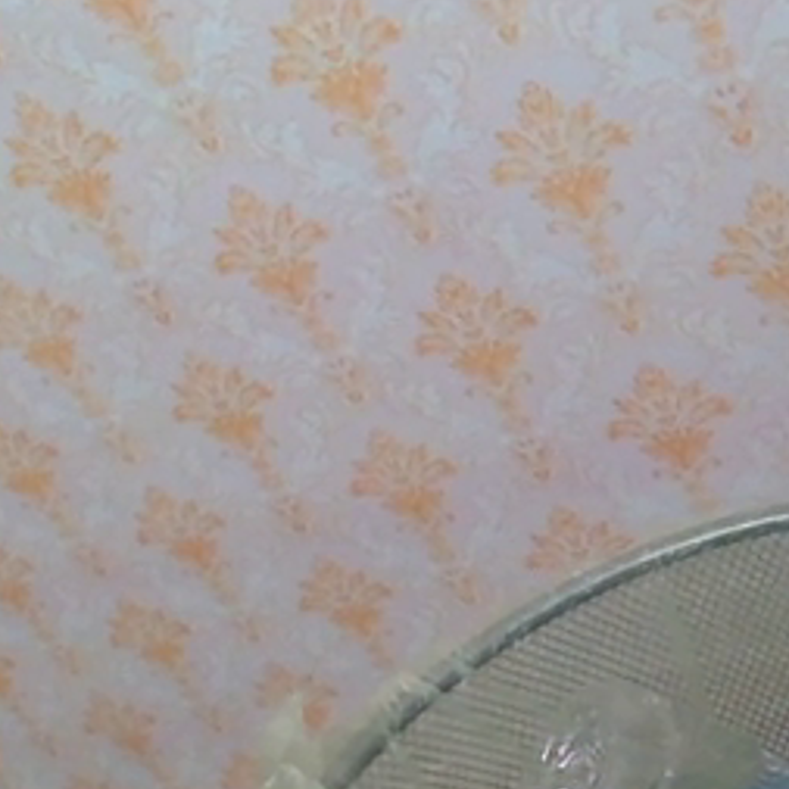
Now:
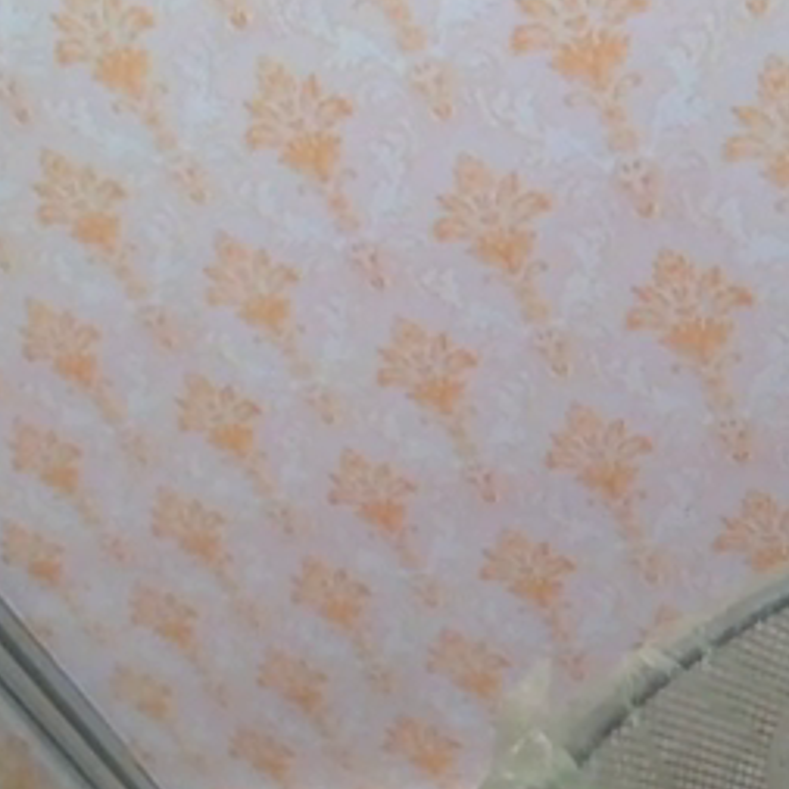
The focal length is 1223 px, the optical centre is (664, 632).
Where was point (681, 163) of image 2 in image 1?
[452, 189]
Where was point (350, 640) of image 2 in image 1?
[176, 680]
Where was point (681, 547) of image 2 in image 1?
[494, 567]
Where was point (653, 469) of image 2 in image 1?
[458, 491]
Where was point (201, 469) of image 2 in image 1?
[2, 515]
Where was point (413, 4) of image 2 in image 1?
[168, 39]
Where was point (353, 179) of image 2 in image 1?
[127, 215]
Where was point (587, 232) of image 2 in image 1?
[367, 260]
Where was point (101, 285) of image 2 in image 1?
out of view
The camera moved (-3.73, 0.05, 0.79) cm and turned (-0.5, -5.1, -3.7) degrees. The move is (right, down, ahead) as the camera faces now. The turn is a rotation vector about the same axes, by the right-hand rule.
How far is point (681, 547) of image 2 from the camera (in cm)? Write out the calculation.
In image 1: (494, 567)
Lens distortion: small
Corrected for the turn = (494, 567) rotated by (0.5, 5.1, 3.7) degrees = (609, 550)
Shift in x = 609 - 681 = -72 px
Pixels from centre = 609 - 664 = -55 px
Depth = (focal length × move right - pixels from centre × move ahead) / shift = (1223 × (-3.73) - (-55) × 0.79) / (-72) = (-4561.79 - (-43.45)) / (-72) = -4518.34 / (-72) = 62.8 cm
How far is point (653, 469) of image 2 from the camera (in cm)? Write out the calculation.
In image 1: (458, 491)
Lens distortion: small
Corrected for the turn = (458, 491) rotated by (0.5, 5.1, 3.7) degrees = (578, 472)
Shift in x = 578 - 653 = -75 px
Pixels from centre = 578 - 664 = -86 px
Depth = (focal length × move right - pixels from centre × move ahead) / shift = (1223 × (-3.73) - (-86) × 0.79) / (-75) = (-4561.79 - (-67.94)) / (-75) = -4493.85 / (-75) = 59.9 cm
